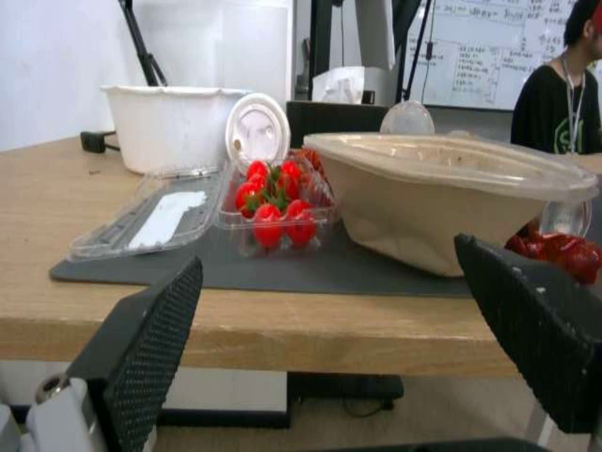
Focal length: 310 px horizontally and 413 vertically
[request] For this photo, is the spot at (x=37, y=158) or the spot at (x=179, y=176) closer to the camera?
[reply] the spot at (x=179, y=176)
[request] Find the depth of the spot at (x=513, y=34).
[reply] 234.6 cm
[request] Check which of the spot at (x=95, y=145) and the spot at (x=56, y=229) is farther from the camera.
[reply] the spot at (x=95, y=145)
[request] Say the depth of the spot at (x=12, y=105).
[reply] 74.9 cm
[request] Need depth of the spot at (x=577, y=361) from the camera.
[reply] 6.6 cm
